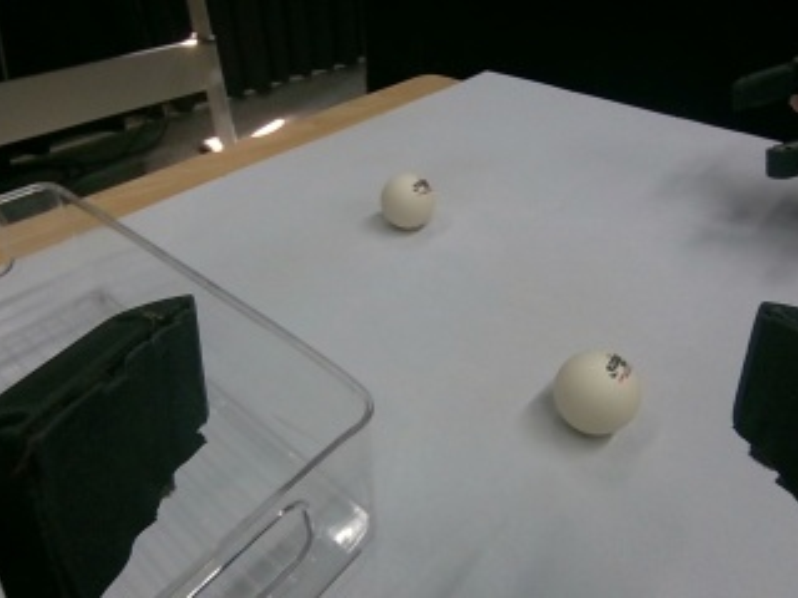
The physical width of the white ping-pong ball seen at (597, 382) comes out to 4 centimeters.
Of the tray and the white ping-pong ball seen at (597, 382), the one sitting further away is the tray.
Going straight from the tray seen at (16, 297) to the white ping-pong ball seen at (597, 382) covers 36 centimeters.
